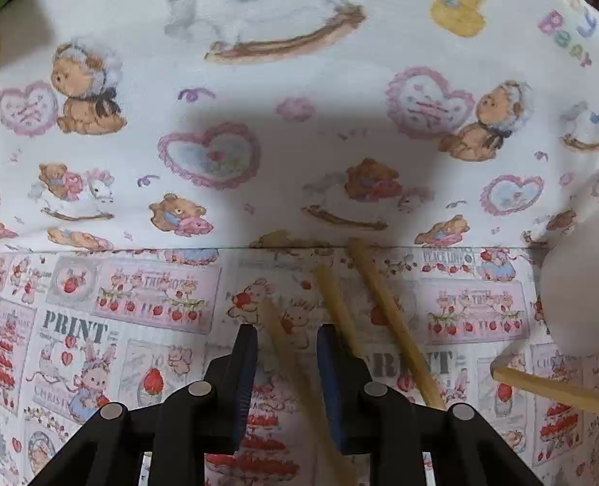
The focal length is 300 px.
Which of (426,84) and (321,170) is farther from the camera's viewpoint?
(321,170)

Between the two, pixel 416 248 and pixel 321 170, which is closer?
pixel 321 170

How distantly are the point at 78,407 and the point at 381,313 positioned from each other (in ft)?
0.53

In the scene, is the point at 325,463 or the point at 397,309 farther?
the point at 397,309

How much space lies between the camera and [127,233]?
12.9cm

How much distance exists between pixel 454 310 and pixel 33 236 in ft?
0.78

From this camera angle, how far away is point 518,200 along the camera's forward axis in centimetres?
10.3

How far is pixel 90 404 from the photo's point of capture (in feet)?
0.34

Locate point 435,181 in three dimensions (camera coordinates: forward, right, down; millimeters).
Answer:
(97, 49, -22)

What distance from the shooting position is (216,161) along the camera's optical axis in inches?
3.46

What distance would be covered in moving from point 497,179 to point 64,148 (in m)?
0.16

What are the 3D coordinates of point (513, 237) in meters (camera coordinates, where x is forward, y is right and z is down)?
(0.137, 0.124, -0.005)

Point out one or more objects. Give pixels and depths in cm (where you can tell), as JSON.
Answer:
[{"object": "translucent plastic cup", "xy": [598, 287]}, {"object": "printed tablecloth", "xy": [94, 321], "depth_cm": 12.5}]

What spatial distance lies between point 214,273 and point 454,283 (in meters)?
0.12

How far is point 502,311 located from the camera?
5.07 inches

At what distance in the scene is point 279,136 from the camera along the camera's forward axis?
0.08m

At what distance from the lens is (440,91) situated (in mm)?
65

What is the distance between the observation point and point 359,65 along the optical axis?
0.06 m
